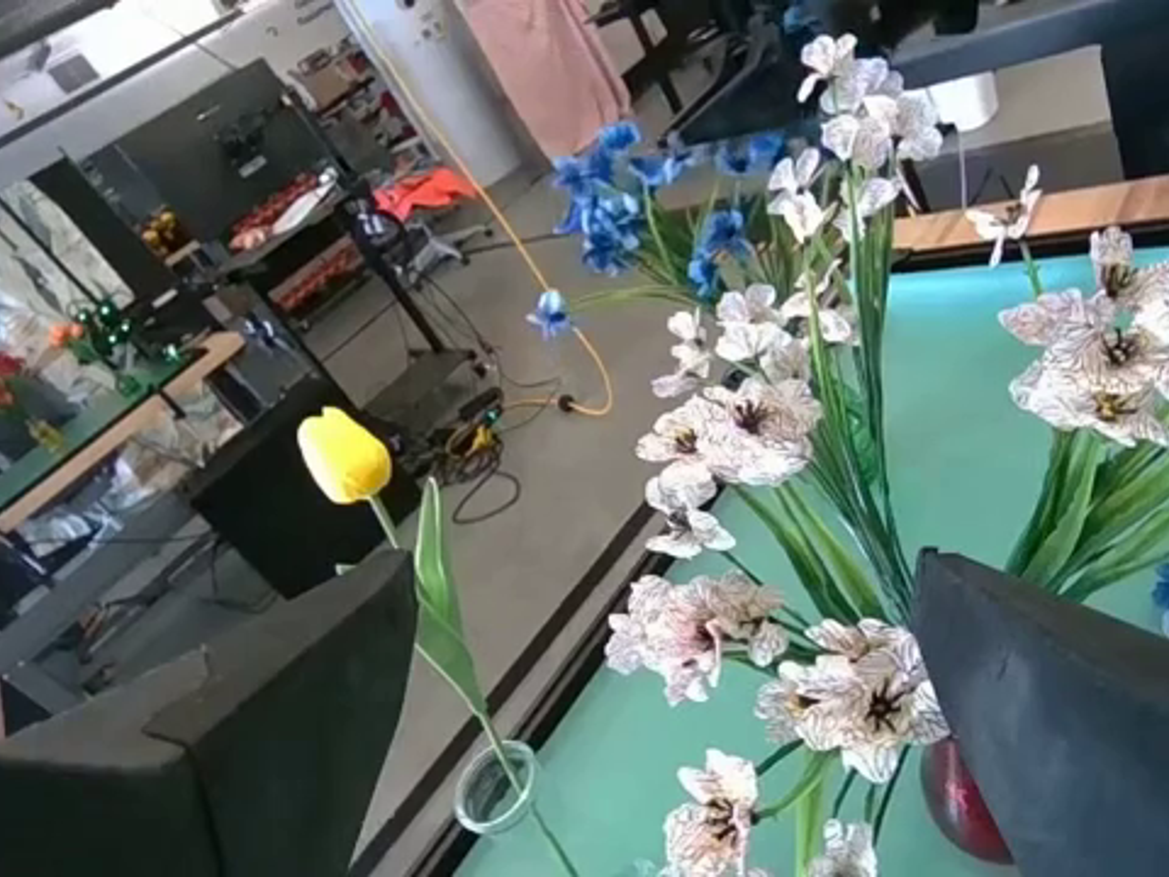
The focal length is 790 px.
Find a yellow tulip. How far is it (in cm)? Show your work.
Location: (349, 461)
Edges: (305, 420), (376, 490)
Size in the image = √((376 - 305)² + (490 - 420)²) = 100 px
Physical size ≈ 4.6 cm
Depth = focal length × physical size / size in the image = 790 × 4.6 / 100 = 36.3 cm
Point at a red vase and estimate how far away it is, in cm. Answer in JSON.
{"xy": [955, 800], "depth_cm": 37.1}
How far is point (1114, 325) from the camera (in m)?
0.197
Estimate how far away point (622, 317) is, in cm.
334.0
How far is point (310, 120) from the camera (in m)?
2.946
